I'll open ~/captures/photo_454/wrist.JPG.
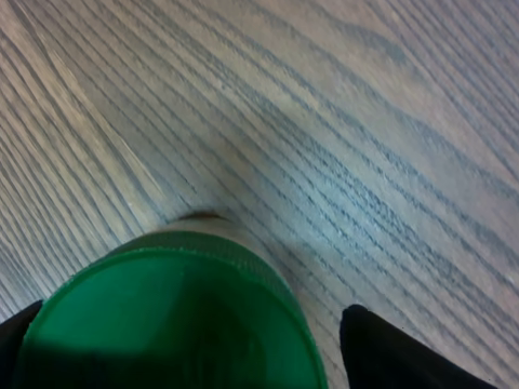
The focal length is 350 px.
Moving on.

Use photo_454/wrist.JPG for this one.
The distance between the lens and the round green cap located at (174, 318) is 2.7 in.
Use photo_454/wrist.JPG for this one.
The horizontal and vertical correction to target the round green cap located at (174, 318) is 0.3 in left and 0.8 in up.
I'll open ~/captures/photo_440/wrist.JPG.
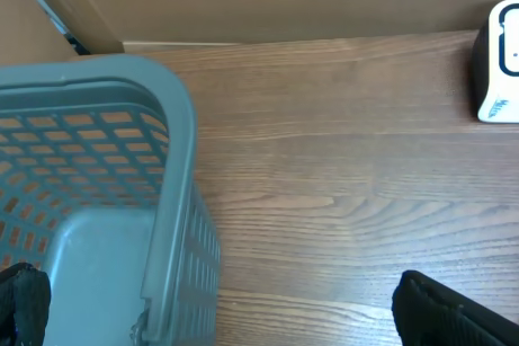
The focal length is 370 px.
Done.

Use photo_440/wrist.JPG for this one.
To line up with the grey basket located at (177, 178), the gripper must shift left.
